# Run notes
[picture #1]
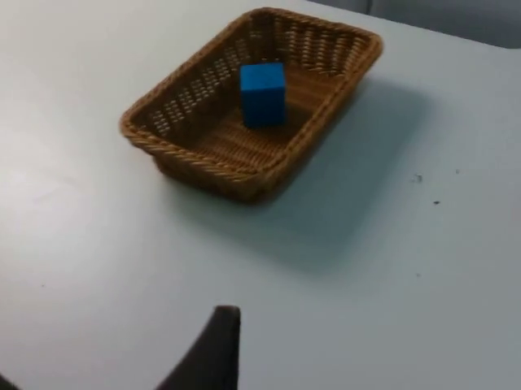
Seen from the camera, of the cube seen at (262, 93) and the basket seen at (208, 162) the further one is the cube.
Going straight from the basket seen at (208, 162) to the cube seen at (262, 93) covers 0.129 m.
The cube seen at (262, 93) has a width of 0.050 m.
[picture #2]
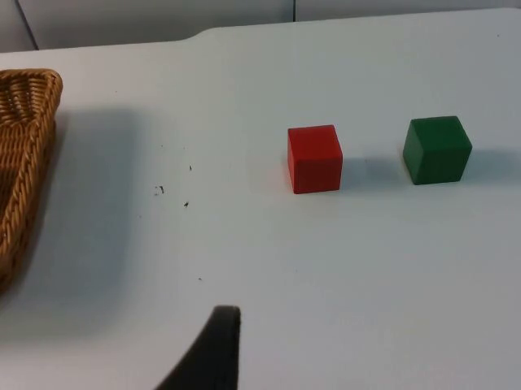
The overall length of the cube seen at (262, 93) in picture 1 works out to 0.072 m.
